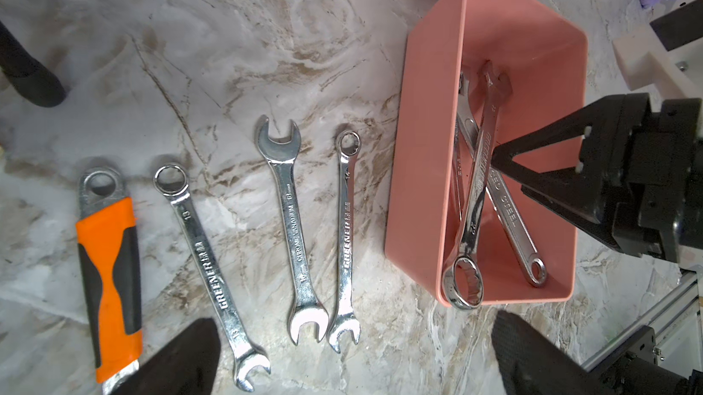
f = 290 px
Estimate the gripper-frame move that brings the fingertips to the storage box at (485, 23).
11.7 centimeters to the right / 8.0 centimeters up / 22.6 centimeters forward

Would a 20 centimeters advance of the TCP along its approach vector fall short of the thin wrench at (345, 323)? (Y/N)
N

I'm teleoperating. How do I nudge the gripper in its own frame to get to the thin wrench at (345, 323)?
1.0 centimeters to the left / 13.5 centimeters down / 10.1 centimeters forward

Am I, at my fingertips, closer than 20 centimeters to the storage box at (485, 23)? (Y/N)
N

